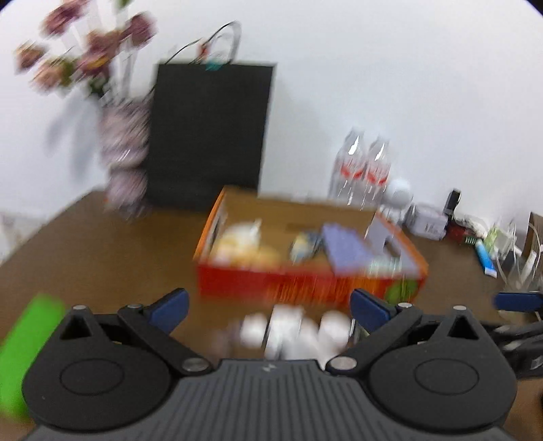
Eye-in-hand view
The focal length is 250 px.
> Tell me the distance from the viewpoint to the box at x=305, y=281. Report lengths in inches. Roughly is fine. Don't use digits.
twelve inches
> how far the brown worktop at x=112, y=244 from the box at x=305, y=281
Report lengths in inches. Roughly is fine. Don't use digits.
fourteen inches
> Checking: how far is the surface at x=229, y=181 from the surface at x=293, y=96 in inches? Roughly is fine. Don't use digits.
ten inches
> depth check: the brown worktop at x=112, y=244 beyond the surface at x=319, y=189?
nope
